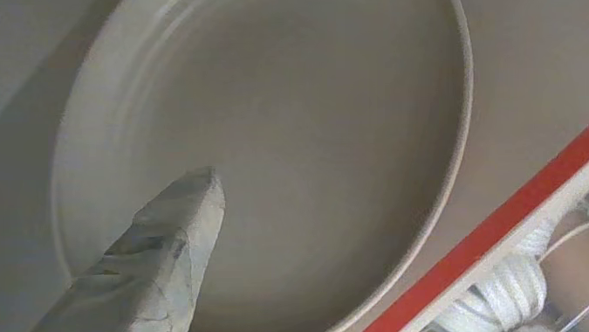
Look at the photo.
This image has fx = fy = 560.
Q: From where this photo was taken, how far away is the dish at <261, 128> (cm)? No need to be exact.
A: Maybe 26cm.
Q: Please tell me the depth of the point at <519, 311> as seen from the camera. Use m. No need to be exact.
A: Roughly 0.38m from the viewpoint.
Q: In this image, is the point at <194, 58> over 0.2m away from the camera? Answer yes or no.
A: yes
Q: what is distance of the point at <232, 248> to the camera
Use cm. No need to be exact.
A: Close to 24cm.
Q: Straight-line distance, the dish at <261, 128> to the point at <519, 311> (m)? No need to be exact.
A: Looks like 0.24m.
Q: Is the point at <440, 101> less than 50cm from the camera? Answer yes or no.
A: yes
